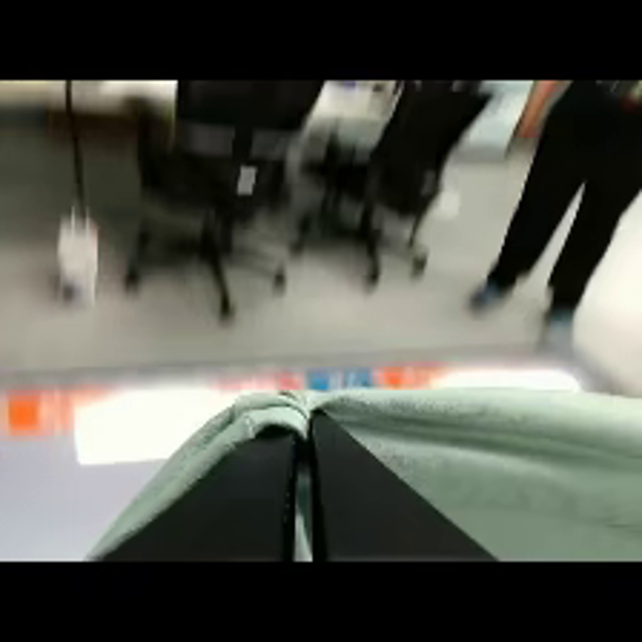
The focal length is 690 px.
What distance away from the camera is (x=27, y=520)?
2.646 feet

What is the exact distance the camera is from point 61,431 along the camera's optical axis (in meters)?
0.933

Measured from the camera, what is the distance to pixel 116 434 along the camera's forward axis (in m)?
0.948

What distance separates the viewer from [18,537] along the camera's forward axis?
0.786m

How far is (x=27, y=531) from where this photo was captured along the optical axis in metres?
0.793

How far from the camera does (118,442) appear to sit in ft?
3.072

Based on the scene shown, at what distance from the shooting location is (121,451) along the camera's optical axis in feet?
3.028

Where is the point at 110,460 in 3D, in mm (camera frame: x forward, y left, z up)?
(908, 249, -169)

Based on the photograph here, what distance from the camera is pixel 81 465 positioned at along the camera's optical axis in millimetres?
892

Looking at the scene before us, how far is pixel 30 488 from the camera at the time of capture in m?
0.845
